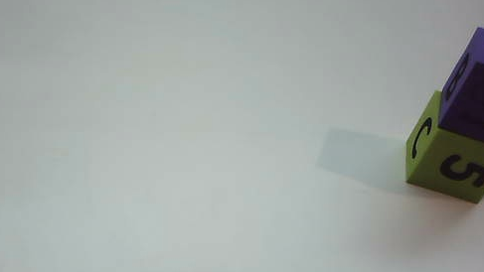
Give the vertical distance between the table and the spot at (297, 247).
It's 0.0 cm up.
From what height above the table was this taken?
The camera is at 22.2 cm.
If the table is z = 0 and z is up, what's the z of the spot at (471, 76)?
Its height is 8.9 cm.
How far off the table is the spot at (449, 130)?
Its height is 5.1 cm.
